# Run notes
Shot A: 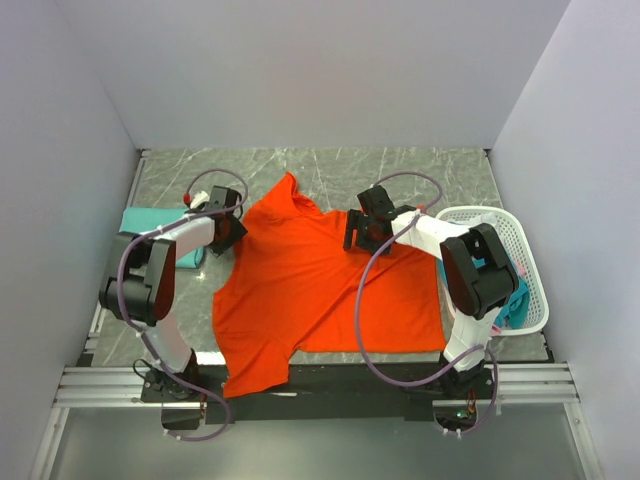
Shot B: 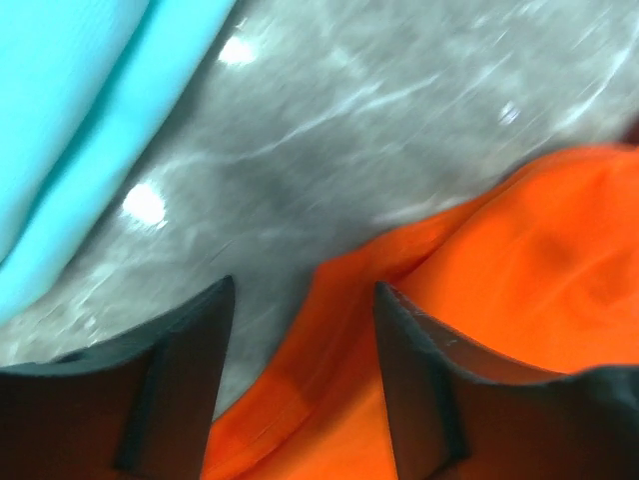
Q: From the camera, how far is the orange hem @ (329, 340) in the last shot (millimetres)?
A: The orange hem @ (329, 340) in the last shot lies at roughly 162 millimeters from the camera.
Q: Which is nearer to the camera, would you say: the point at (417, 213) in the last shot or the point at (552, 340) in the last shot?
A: Of the point at (417, 213) in the last shot and the point at (552, 340) in the last shot, the camera is closer to the point at (417, 213) in the last shot.
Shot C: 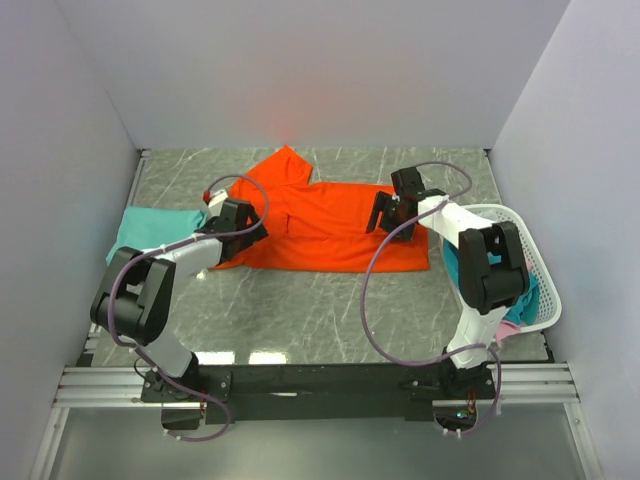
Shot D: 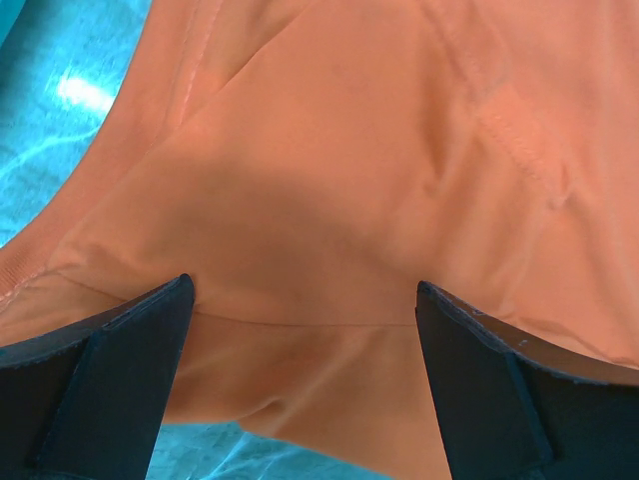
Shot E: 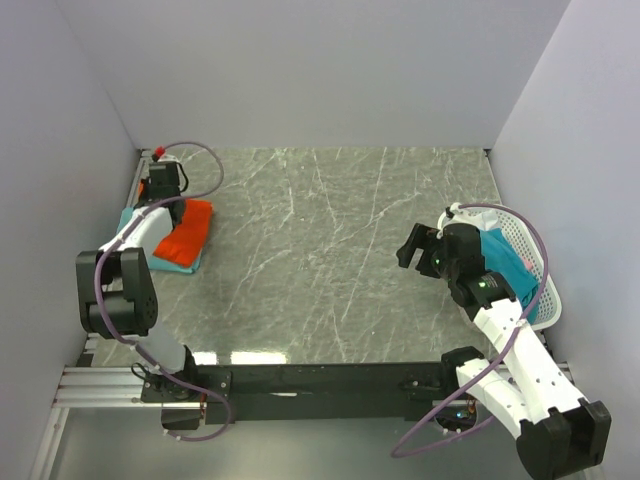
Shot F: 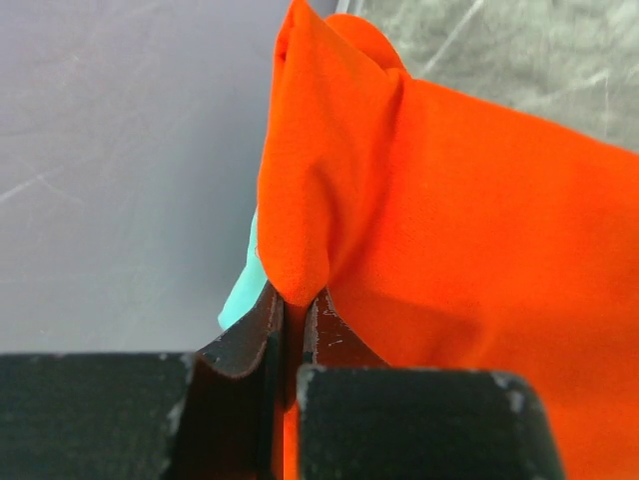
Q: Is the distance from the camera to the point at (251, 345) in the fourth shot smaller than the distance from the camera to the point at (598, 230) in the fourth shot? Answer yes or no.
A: yes
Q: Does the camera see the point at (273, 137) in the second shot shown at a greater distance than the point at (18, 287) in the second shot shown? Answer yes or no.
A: yes
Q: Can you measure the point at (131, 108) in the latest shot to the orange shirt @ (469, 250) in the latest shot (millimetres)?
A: The direct distance between the point at (131, 108) in the latest shot and the orange shirt @ (469, 250) in the latest shot works out to 200 millimeters.
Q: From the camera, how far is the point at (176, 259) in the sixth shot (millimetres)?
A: The distance between the lens and the point at (176, 259) in the sixth shot is 289 millimeters.
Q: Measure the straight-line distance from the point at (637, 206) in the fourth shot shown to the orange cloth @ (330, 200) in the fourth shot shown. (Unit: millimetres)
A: The distance from the point at (637, 206) in the fourth shot shown to the orange cloth @ (330, 200) in the fourth shot shown is 190 millimeters.
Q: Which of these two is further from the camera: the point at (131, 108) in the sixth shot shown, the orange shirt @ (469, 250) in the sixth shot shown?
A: Comparing how far the point at (131, 108) in the sixth shot shown and the orange shirt @ (469, 250) in the sixth shot shown are from the camera, the farther is the point at (131, 108) in the sixth shot shown.
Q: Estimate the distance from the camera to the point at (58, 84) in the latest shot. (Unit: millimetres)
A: Seen from the camera, the point at (58, 84) in the latest shot lies at a depth of 194 millimeters.
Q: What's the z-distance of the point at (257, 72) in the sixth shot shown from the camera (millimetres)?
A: The range from the camera to the point at (257, 72) in the sixth shot shown is 286 millimeters.
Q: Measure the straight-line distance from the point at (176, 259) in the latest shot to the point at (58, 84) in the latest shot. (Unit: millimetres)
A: distance from the point at (176, 259) in the latest shot to the point at (58, 84) in the latest shot is roughly 135 millimeters
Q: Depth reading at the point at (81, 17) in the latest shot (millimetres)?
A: The range from the camera to the point at (81, 17) in the latest shot is 191 millimeters.
